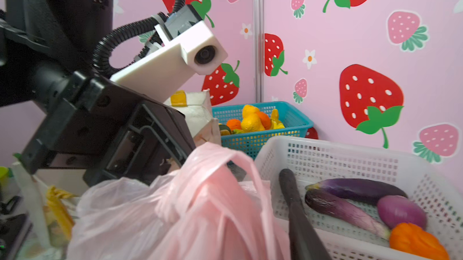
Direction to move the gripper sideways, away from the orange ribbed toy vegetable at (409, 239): left.
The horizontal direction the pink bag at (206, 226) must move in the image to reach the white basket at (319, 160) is right.
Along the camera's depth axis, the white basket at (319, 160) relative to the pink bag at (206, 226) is farther.
